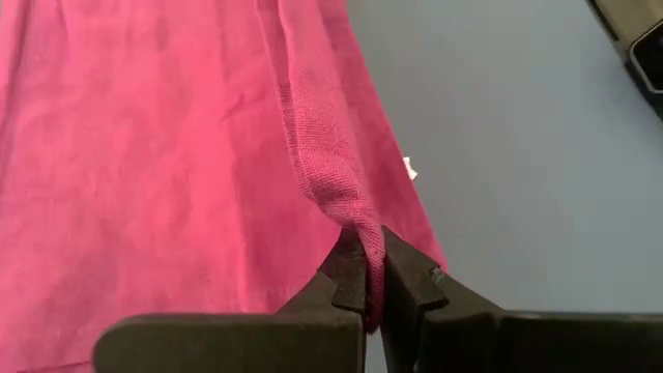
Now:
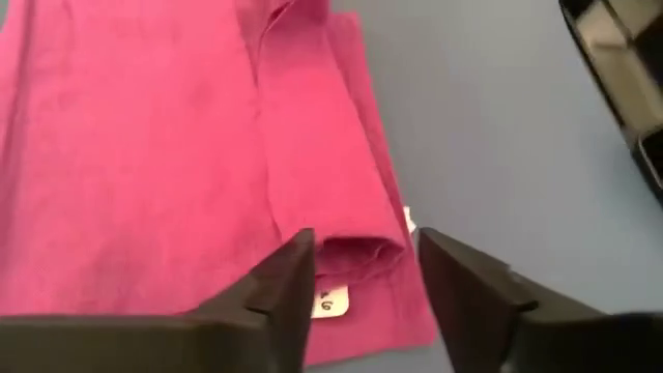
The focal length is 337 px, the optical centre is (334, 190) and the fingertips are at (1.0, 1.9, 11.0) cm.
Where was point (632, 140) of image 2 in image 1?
[624, 52]
